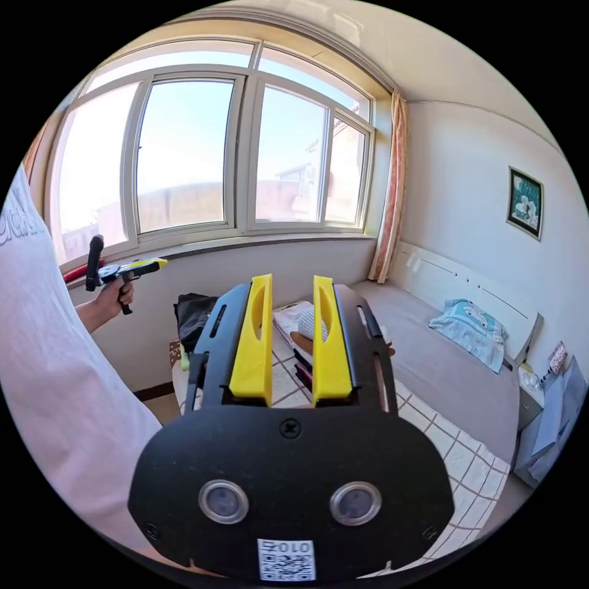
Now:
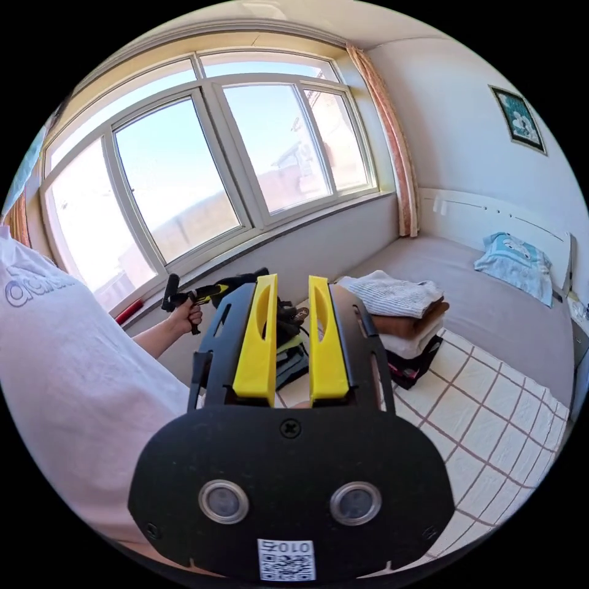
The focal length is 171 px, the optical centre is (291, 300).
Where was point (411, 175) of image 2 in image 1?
[397, 227]
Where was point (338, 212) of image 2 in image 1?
[318, 240]
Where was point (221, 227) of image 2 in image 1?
[205, 217]
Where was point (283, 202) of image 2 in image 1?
[271, 213]
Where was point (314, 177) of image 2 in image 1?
[309, 200]
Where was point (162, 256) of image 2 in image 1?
[138, 224]
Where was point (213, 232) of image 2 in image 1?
[195, 218]
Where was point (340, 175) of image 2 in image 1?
[333, 206]
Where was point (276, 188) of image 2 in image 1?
[270, 198]
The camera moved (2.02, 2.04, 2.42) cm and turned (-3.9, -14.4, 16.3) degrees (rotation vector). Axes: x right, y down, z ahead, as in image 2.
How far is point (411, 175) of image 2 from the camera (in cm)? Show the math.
Same point in image 1: (397, 227)
Lens distortion: too large to triangulate
Depth ≈ 133.8 cm
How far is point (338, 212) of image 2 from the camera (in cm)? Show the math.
Same point in image 1: (318, 240)
Lens distortion: too large to triangulate
Depth ≈ 127.2 cm
